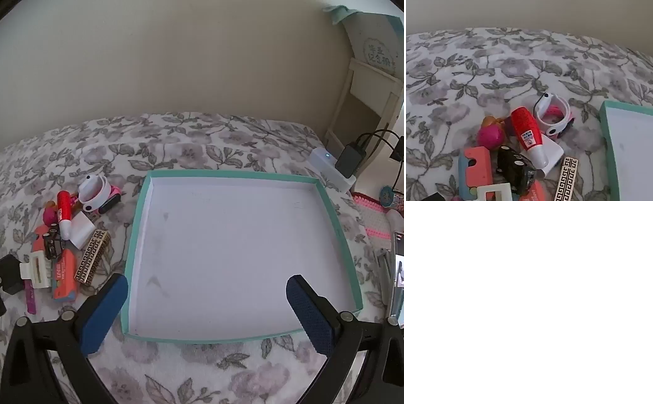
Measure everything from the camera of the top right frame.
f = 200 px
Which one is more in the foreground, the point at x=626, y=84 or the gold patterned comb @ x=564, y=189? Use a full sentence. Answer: Of the point at x=626, y=84 and the gold patterned comb @ x=564, y=189, the lower depth value goes to the gold patterned comb @ x=564, y=189.
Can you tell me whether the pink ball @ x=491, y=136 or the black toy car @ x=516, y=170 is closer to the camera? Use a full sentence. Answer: Of the pink ball @ x=491, y=136 and the black toy car @ x=516, y=170, the lower depth value goes to the black toy car.
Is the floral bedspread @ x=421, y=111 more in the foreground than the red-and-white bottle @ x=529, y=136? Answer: no
